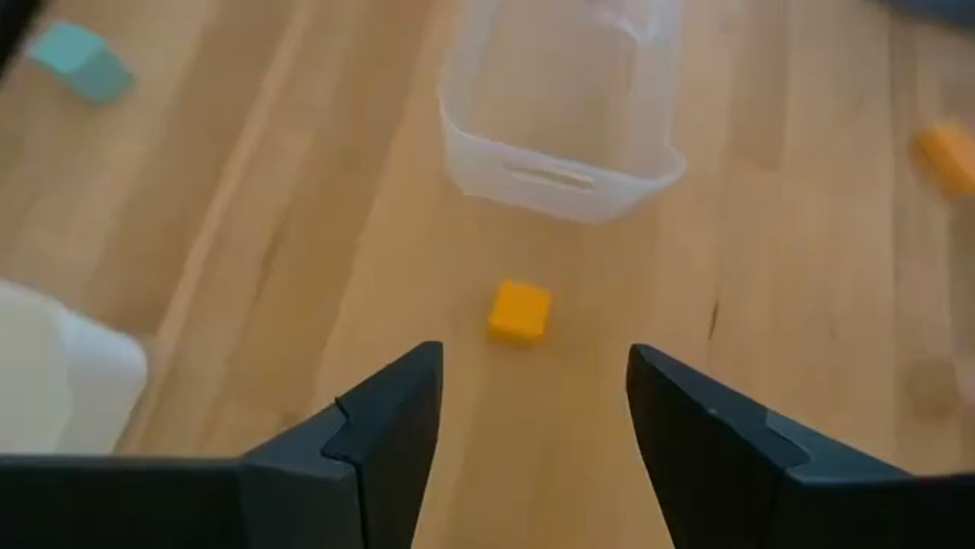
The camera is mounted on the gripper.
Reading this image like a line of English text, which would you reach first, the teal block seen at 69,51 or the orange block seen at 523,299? The teal block
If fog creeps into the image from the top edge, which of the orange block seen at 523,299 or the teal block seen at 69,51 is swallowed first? The teal block
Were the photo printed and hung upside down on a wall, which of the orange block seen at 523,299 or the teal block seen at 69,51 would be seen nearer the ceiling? The orange block
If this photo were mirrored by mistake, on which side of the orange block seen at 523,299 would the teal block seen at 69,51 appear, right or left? Right
